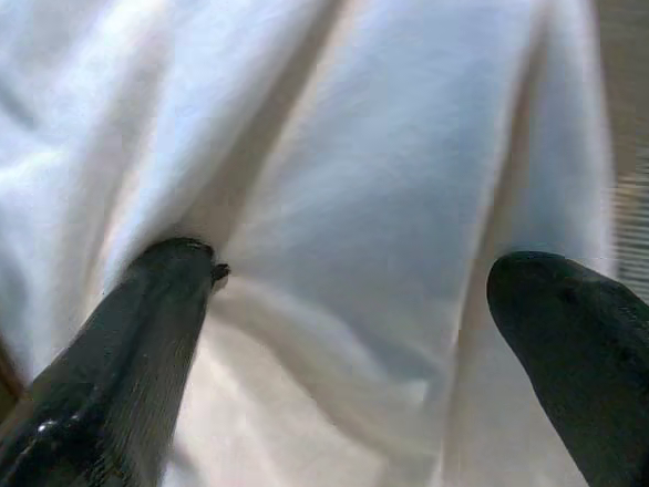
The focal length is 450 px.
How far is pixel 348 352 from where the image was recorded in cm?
10.9

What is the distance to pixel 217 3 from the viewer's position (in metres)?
0.074

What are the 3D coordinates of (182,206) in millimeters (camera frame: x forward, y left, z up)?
(90, 29, 8)

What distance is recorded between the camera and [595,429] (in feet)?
0.233

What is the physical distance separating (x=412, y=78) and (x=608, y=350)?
5.4cm

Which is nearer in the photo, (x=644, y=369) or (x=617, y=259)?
(x=644, y=369)

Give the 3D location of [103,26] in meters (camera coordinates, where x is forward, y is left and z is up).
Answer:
(0.080, 0.041, 0.040)

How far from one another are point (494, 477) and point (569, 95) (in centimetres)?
9.8

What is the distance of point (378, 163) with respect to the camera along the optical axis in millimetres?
86

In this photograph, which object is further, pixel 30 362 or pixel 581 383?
pixel 30 362

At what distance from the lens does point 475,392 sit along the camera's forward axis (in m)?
0.113

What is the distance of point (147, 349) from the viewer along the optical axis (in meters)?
0.064

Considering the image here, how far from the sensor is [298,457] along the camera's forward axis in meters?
0.126

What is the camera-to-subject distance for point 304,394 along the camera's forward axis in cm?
11.9

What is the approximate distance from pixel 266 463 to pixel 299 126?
9.5cm

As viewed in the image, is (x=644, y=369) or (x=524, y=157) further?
(x=524, y=157)

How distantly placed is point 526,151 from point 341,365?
65 millimetres

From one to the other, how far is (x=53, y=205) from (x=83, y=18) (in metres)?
0.037

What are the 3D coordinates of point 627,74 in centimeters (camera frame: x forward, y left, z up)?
(8.2, -5.6, 3.1)

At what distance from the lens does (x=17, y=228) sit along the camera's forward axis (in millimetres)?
92

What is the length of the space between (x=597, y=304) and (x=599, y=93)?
0.040 metres
